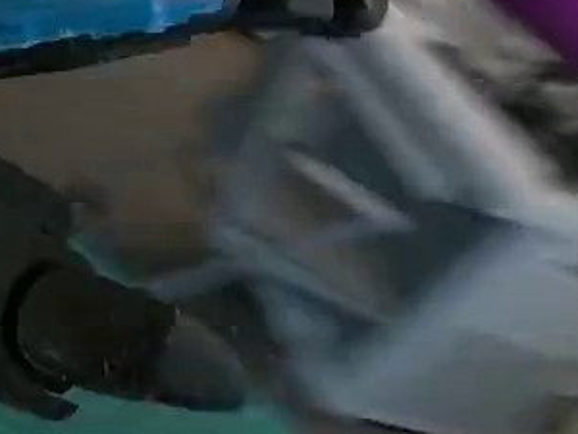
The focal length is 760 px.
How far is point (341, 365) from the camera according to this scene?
5.401ft

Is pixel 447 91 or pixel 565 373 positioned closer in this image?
pixel 447 91

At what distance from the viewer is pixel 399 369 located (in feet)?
5.32

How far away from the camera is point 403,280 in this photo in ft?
4.86

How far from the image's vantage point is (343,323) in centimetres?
166.2

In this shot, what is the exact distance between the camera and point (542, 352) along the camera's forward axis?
186.0 cm

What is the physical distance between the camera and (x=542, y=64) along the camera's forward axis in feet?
5.86

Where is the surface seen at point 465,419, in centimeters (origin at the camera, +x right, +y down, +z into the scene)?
(43.2, 49.6, 195.3)

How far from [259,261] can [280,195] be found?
14.4 centimetres

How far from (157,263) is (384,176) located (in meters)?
0.53

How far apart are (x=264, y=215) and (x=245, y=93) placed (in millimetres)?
206

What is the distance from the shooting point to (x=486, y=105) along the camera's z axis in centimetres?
161.6

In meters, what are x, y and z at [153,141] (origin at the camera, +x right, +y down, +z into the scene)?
(-0.364, -0.201, 1.999)

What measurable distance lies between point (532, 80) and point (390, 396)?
803 mm

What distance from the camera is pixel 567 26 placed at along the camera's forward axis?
1680 millimetres

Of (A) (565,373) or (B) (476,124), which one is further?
(A) (565,373)

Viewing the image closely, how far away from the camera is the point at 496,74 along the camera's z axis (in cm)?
183.1

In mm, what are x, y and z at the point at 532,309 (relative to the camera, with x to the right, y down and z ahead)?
(515, 193, 1669)

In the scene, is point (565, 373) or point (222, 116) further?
point (565, 373)

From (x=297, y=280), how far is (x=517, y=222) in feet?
1.30

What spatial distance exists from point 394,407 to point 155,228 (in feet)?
2.19
